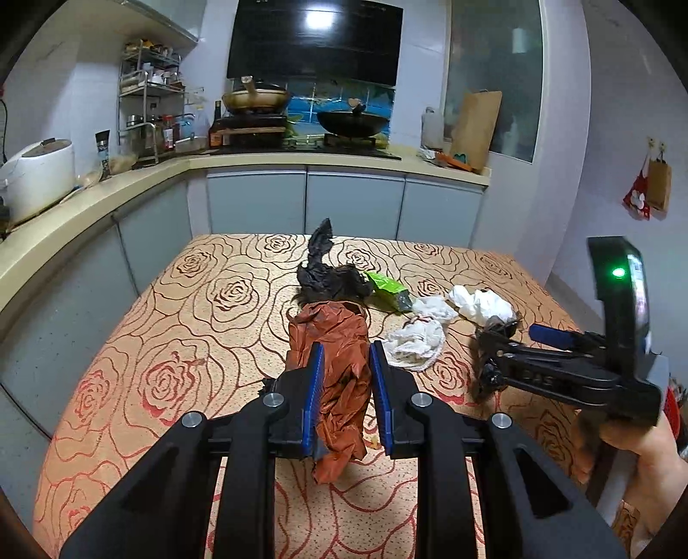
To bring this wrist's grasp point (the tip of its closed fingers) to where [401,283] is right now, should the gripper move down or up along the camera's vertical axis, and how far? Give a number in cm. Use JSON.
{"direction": "up", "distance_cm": 3.8}

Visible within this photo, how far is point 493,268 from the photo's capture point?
43.4 centimetres

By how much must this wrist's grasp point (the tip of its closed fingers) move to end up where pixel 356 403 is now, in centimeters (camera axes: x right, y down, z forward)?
(0.6, 1.8, -2.0)

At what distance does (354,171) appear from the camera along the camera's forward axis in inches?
34.49

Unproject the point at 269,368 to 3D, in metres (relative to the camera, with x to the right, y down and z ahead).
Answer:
(-0.066, 0.074, 0.222)

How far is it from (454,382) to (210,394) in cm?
21.9

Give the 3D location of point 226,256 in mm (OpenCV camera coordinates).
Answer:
(-184, -45, 386)

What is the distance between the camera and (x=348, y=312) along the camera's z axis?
138 millimetres

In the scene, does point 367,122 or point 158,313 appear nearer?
point 158,313

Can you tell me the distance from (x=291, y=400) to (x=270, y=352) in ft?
0.551

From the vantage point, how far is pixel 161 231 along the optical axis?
63.2 centimetres

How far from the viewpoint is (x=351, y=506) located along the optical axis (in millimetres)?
128

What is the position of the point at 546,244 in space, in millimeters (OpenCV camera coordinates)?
(832, -168, 844)

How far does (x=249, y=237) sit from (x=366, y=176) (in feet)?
1.936

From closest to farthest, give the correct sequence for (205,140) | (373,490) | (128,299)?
(373,490)
(128,299)
(205,140)

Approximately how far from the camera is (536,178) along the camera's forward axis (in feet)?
2.243

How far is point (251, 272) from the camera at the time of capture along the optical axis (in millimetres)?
354

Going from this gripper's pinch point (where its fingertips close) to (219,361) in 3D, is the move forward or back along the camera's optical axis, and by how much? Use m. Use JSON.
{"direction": "forward", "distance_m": 0.089}

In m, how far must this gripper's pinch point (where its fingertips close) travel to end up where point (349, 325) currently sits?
0.015

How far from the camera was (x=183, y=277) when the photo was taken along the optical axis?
0.328 m

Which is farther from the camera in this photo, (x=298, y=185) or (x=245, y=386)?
(x=298, y=185)

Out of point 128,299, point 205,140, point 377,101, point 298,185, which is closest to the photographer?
point 128,299

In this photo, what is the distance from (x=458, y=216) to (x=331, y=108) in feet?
2.822

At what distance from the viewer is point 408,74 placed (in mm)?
1090

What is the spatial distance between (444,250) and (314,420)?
448 millimetres

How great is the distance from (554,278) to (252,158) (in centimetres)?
248.6
